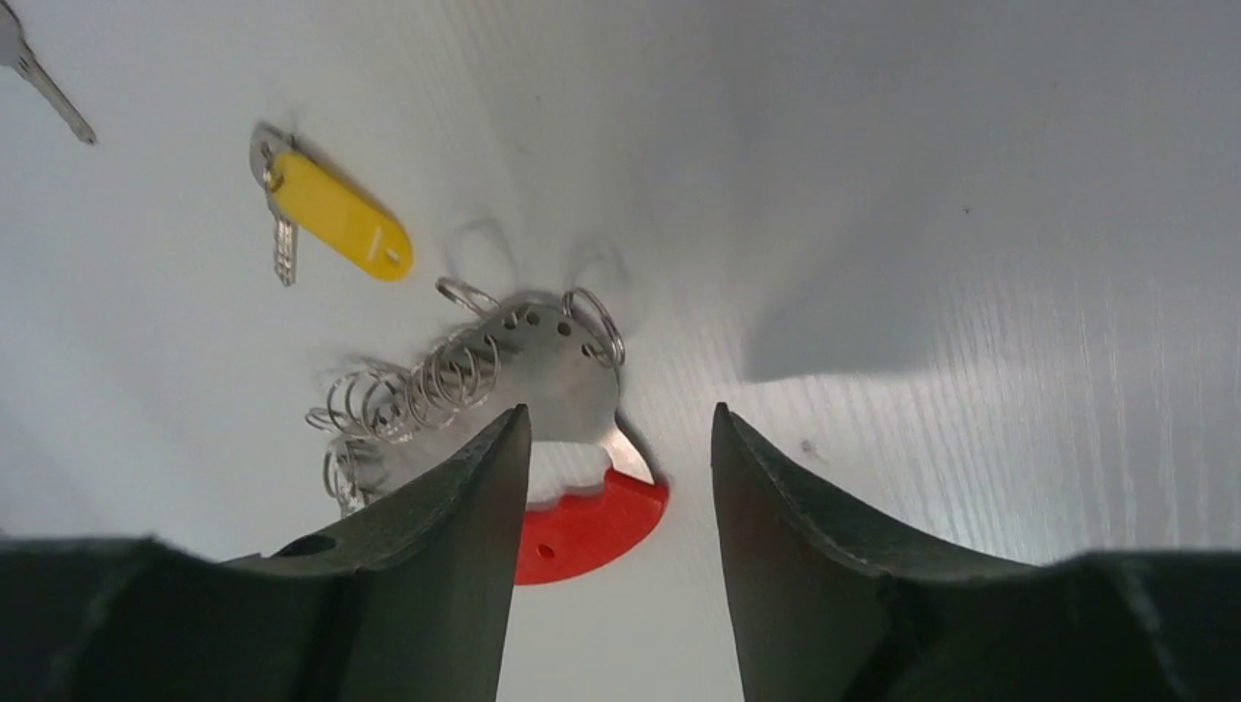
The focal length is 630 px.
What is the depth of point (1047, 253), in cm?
11.6
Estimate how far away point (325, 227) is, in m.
0.18
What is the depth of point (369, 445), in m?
0.24
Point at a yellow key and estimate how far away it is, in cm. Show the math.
Pixel: (334, 212)
Edge pixels: (270, 168), (410, 267)
Size in the image = √((410 - 270)² + (267 - 168)²) = 171 px
Physical size ≈ 4.9 cm
Distance from the camera = focal length × physical size / size in the image = 630 × 4.9 / 171 = 18.1 cm
